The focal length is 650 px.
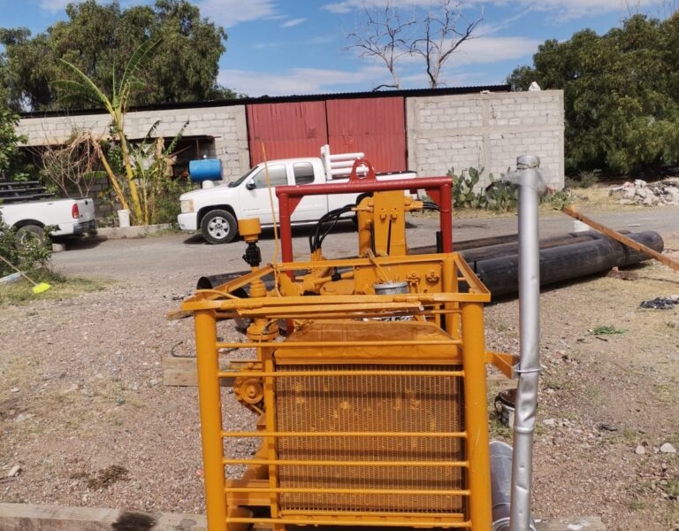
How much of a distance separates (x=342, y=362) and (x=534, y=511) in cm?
192

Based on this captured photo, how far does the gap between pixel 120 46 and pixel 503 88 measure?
1972 cm

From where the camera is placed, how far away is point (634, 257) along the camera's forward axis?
30.2ft

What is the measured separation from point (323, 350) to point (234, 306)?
33 cm

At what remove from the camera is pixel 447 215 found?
3617 millimetres

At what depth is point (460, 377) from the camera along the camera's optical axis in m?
2.08

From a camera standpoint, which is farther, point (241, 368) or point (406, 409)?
point (241, 368)

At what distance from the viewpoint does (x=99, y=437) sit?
458 centimetres

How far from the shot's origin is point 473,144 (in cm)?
1986

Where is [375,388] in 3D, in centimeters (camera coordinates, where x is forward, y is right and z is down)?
(213, 12, 40)

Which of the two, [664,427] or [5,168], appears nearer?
[664,427]

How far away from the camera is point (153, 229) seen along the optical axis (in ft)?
55.2

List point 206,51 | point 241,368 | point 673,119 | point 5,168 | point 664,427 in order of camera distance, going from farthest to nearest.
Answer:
1. point 206,51
2. point 673,119
3. point 5,168
4. point 664,427
5. point 241,368

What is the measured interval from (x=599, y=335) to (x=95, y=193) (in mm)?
16334

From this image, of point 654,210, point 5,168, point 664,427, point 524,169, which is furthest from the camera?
point 654,210

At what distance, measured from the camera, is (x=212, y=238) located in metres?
14.6

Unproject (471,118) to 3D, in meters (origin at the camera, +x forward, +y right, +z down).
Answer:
(19.70, 3.99, -4.44)

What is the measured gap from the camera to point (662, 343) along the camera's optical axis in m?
5.93

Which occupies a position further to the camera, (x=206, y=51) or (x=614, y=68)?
(x=206, y=51)

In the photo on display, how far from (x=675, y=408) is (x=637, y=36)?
85.8ft

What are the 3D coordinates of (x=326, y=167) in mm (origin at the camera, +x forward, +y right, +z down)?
(14984, -294, -2241)

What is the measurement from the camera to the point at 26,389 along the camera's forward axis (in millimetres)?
5496

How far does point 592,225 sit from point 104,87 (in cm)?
2906
